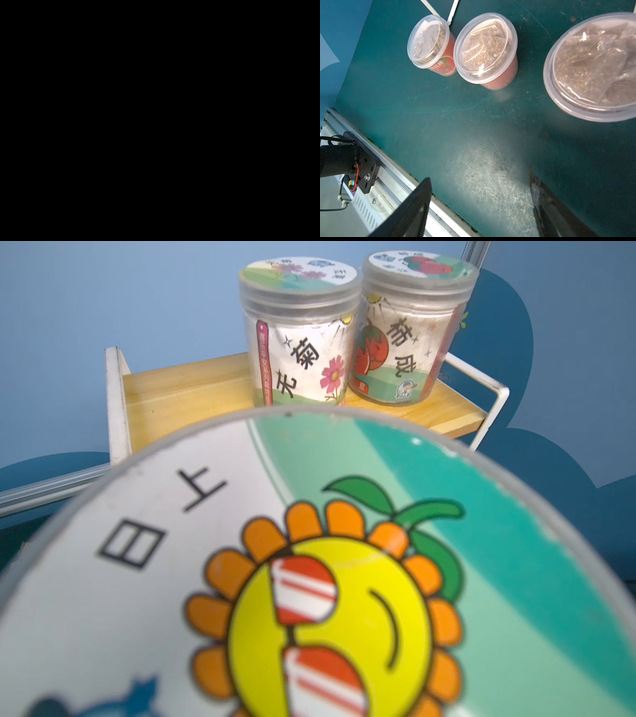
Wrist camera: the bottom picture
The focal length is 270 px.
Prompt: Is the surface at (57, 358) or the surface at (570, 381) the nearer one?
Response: surface at (57, 358)

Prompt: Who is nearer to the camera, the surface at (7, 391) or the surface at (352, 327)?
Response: surface at (352, 327)

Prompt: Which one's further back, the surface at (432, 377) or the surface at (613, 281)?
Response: surface at (613, 281)

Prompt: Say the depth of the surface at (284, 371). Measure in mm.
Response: 194

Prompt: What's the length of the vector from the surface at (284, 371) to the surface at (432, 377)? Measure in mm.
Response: 133

